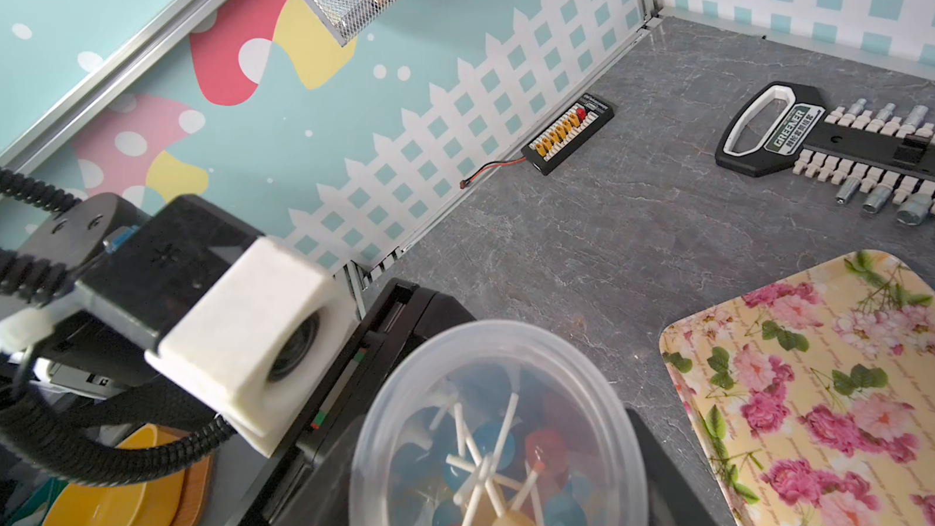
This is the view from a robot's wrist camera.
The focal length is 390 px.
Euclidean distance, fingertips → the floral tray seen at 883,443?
That's about 0.378 m.
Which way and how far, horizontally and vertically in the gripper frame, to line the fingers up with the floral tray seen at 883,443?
It's 0.298 m to the right and 0.186 m down.
